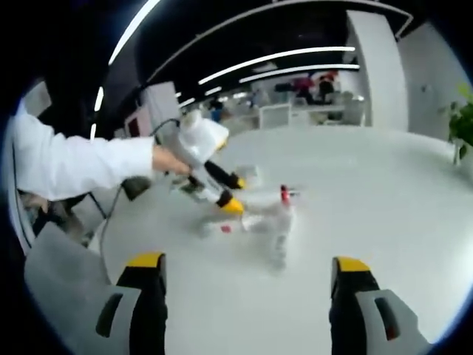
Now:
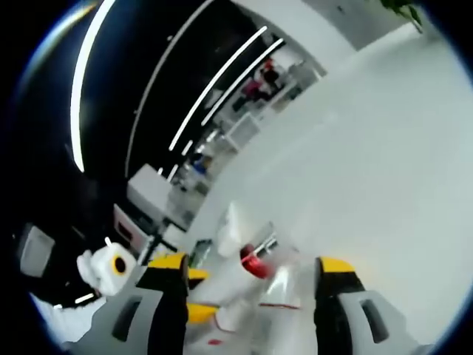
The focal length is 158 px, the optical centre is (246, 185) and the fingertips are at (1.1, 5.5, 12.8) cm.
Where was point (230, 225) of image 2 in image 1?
[258, 178]
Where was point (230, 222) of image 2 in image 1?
[257, 176]
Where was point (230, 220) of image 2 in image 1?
[257, 175]
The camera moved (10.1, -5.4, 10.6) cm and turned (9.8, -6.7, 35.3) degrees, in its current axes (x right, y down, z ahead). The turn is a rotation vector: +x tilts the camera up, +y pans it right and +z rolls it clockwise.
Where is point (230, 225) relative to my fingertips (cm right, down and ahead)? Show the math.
In image 1: (258, 178)
Lens distortion: small
Without the rotation = (258, 178) rotated by (-9.8, 6.7, -35.3) degrees = (278, 192)
Shift in x = 278 − 230 = 48 px
Pixels from centre = 278 − 246 = 32 px
Depth = (focal length × move right − pixels from centre × move ahead) ÷ shift = (158 × 10.1 − 32 × 10.6) ÷ 48 = (1595.8 − 339.2) ÷ 48 = 1256.6 ÷ 48 = 26.2 cm
Right of the camera ≈ -2.6 cm
Down from the camera ≈ 6.8 cm
From the fingertips = (right, down, depth) − fingertips = (-2.6, 6.8, 26.2) − (1.1, 5.5, 12.8) = (-3.7, 1.3, 13.4) cm
Between the fingers? no
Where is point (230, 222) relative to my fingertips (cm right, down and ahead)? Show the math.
In image 1: (257, 176)
Lens distortion: small
Without the rotation = (257, 176) rotated by (-9.8, 6.7, -35.3) degrees = (275, 191)
Shift in x = 275 − 230 = 45 px
Pixels from centre = 275 − 246 = 29 px
Depth = (focal length × move right − pixels from centre × move ahead) ÷ shift = (158 × 10.1 − 29 × 10.6) ÷ 45 = (1595.8 − 307.4) ÷ 45 = 1288.4 ÷ 45 = 28.6 cm
Right of the camera ≈ -3.0 cm
Down from the camera ≈ 7.1 cm
From the fingertips = (right, down, depth) − fingertips = (-3.0, 7.1, 28.6) − (1.1, 5.5, 12.8) = (-4.1, 1.6, 15.8) cm
Between the fingers? no
